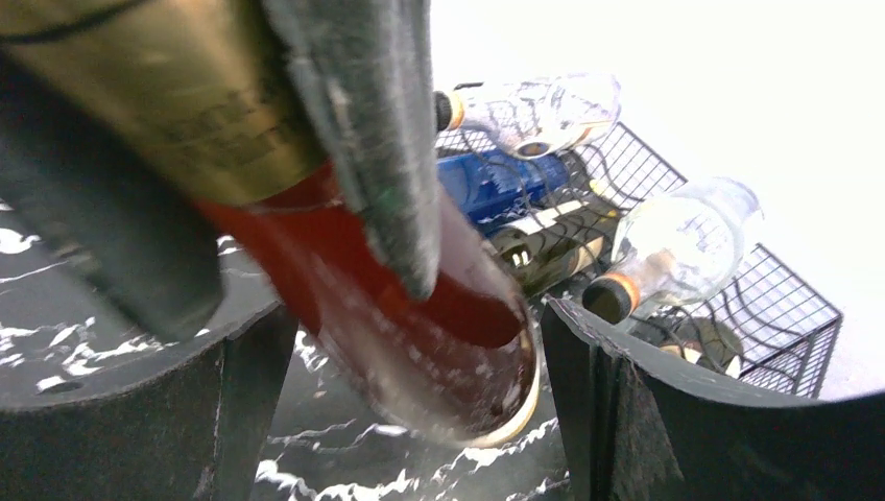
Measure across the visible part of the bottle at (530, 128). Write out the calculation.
Real span: about 6.7 cm
Edge pixels: (525, 81), (534, 157)
Span in pixels = sqrt((534 - 525)^2 + (157 - 81)^2) = 77 px
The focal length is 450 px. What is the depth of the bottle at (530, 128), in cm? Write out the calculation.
Distance from the camera = focal length * real span / span in pixels = 450 * 6.7 / 77 = 39.2 cm
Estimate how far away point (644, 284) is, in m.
0.30
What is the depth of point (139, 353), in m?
0.30
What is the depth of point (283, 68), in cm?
4.5
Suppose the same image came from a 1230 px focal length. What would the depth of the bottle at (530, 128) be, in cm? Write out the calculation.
Distance from the camera = focal length * real span / span in pixels = 1230 * 6.7 / 77 = 107.0 cm
